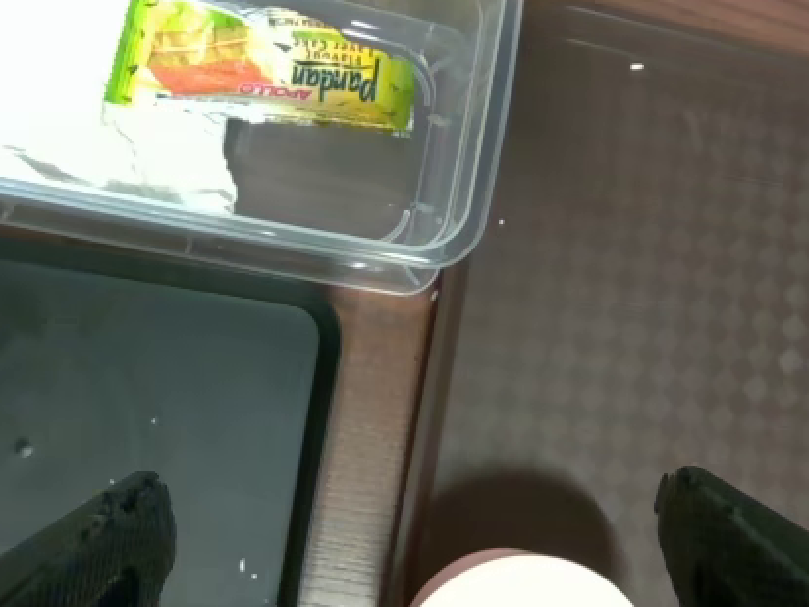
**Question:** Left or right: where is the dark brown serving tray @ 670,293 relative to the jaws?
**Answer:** right

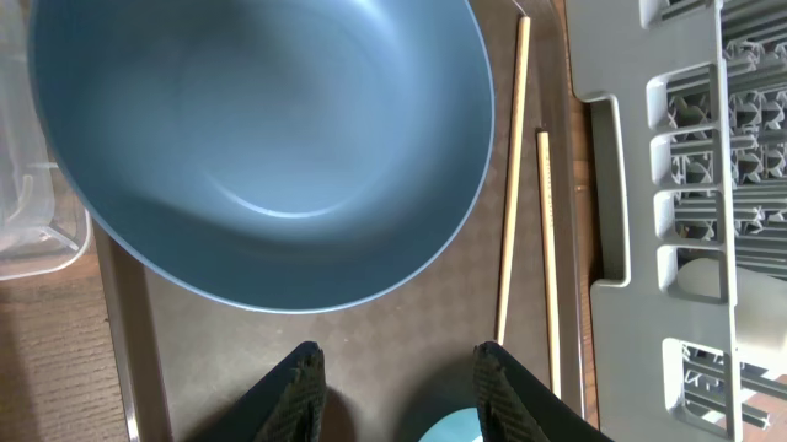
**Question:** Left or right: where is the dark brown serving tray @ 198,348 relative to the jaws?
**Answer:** left

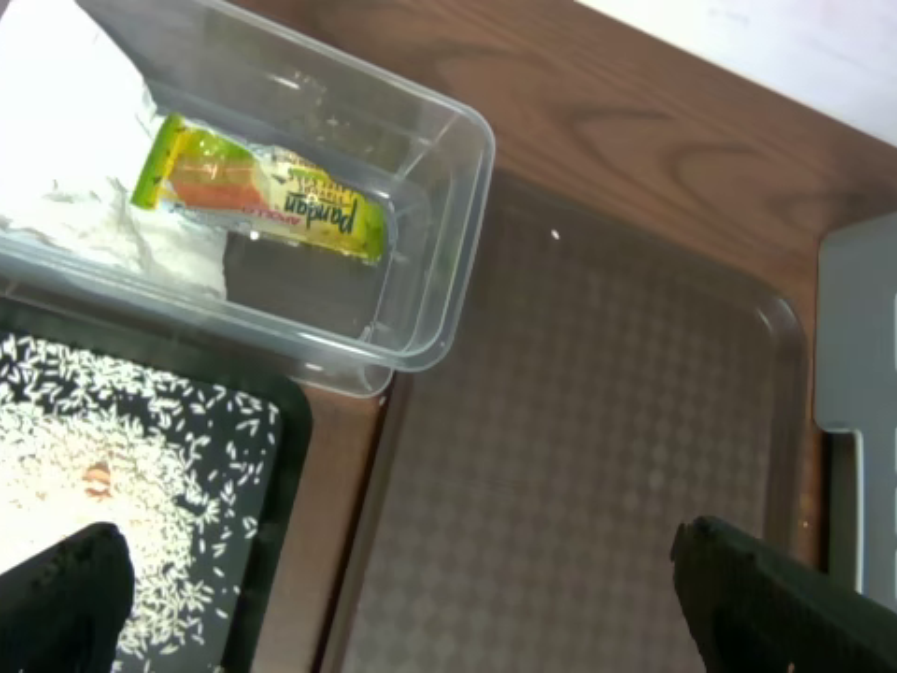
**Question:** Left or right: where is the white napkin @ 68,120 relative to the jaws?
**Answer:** left

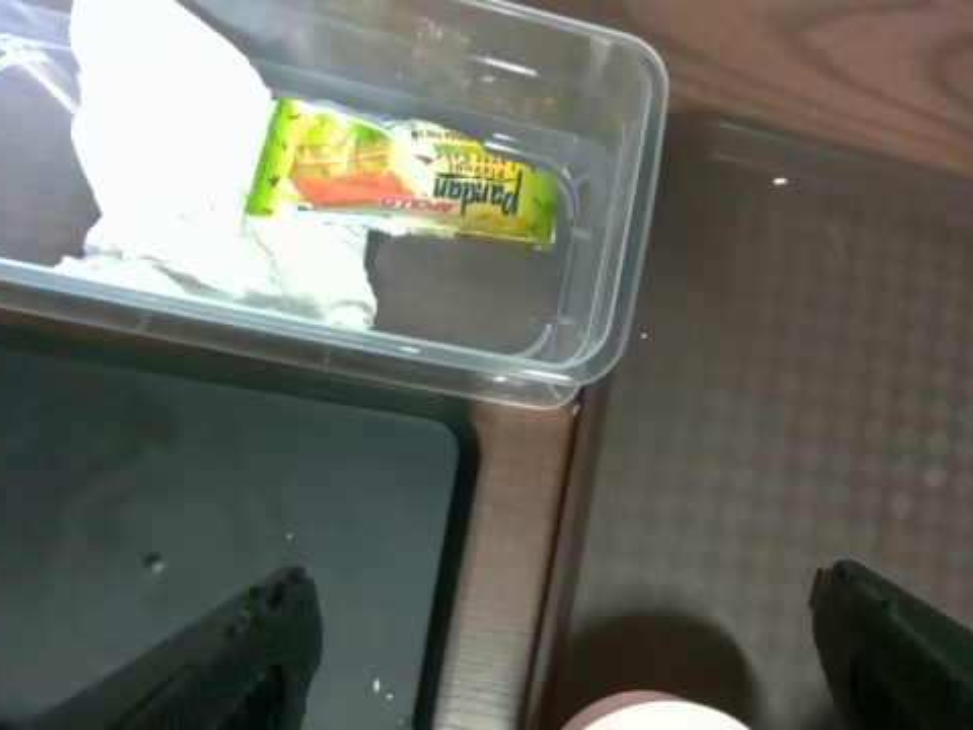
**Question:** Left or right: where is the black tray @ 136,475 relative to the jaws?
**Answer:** left

